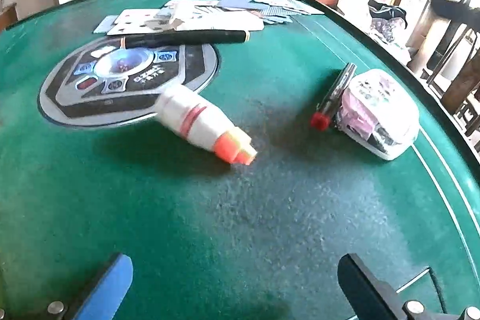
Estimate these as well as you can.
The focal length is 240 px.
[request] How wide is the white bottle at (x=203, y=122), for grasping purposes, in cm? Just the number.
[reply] 2.8
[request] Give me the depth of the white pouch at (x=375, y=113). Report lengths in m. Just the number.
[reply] 0.160
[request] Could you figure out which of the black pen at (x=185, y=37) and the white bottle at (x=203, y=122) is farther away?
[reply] black pen
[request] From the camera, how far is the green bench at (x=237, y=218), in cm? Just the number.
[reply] 13.5
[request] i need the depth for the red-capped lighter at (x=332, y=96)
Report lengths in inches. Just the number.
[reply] 7.4
